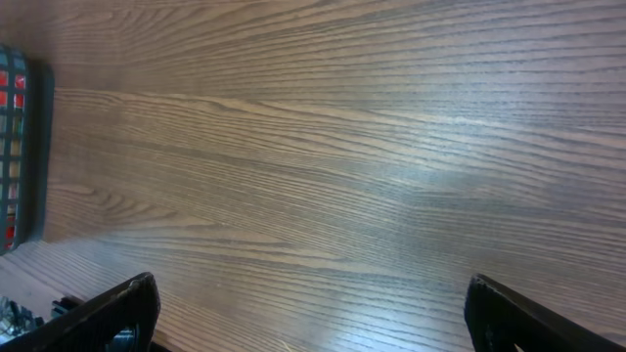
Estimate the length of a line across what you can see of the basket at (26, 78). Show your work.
Physical span ≈ 31.2 cm
Edges: (26, 59), (26, 240)
Apparent span = 240 - 59 = 181 px
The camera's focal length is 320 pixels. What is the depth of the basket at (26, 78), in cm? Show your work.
Distance = focal length × physical span / apparent span = 320 × 31.2 / 181 = 55.2 cm
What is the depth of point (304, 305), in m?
0.37
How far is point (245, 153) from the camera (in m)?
0.40
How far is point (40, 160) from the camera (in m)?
0.56
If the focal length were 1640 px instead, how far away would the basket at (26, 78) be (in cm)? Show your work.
Distance = focal length × physical span / apparent span = 1640 × 31.2 / 181 = 282.7 cm
